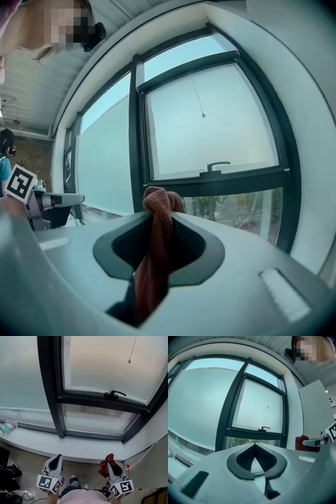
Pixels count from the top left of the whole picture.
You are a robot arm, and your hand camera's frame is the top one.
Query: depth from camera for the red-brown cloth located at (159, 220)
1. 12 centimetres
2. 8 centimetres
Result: 2
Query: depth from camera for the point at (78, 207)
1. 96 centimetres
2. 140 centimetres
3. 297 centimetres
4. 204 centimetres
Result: 2
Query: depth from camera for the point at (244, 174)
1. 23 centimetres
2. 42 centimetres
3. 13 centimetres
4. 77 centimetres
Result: 2
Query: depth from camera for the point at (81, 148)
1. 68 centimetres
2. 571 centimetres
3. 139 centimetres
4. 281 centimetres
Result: 3
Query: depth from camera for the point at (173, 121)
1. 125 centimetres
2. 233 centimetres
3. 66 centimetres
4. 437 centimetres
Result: 3
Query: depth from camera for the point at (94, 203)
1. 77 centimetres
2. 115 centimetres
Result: 2
